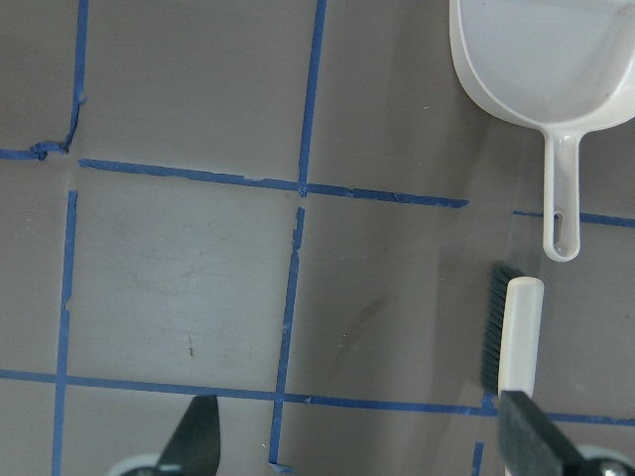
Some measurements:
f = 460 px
How far ahead of the fingertips is the handle @ column 561, row 228, measured along the gripper's pointing direction? Approximately 28.7 cm.
Could you work out how far sideways the hand must move to line up with the handle @ column 561, row 228? Right: 21.6 cm.
